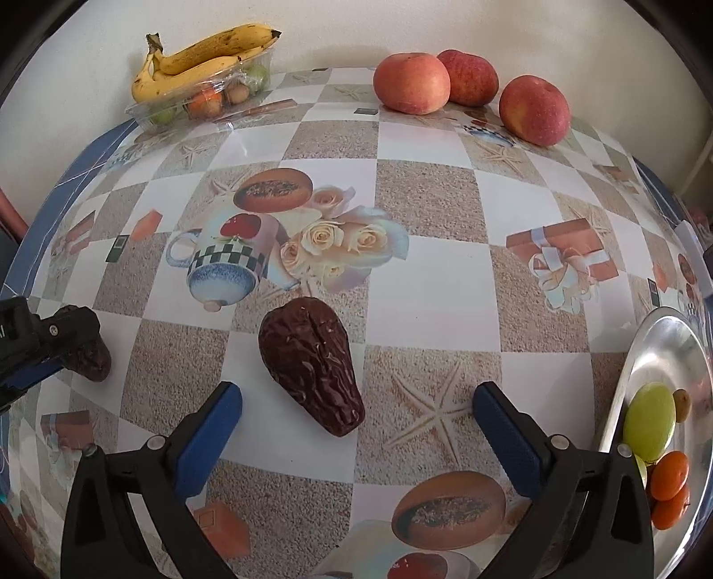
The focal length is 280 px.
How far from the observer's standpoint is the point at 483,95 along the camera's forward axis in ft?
0.640

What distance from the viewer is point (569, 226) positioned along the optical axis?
0.138 m

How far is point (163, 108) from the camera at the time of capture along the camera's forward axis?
0.195m

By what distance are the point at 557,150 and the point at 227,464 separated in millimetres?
363

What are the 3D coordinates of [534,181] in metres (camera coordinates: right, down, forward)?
(0.132, -0.092, 0.155)

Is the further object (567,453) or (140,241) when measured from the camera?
(140,241)

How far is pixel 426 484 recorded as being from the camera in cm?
9.1

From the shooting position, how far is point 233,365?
0.113 metres

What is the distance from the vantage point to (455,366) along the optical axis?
0.365 ft

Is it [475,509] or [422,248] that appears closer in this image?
[475,509]

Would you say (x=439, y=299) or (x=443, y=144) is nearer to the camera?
(x=439, y=299)

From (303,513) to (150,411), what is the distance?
0.089 meters

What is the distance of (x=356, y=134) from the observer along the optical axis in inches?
6.85

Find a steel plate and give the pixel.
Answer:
(660, 356)

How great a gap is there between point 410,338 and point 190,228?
14.5cm

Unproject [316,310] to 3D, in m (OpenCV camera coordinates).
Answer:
(-0.014, 0.001, 0.095)

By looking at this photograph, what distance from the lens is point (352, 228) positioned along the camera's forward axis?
0.457ft

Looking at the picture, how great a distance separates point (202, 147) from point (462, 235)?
221mm
